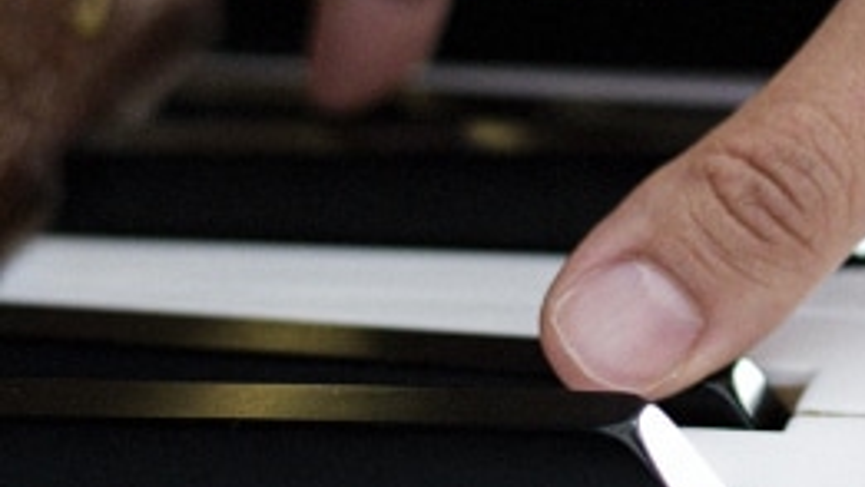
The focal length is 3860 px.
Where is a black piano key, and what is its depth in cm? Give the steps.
Pixel: (372, 173)
Endpoints: (61, 187), (717, 120)
Span in the image = sqrt((717 - 61)^2 + (187 - 120)^2) = 659 px
True span: about 7.2 cm
Depth = focal length * true span / span in the image = 3860 * 7.2 / 659 = 42.2 cm
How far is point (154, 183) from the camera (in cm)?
42.4
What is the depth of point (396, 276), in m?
0.413
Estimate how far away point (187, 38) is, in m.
0.458
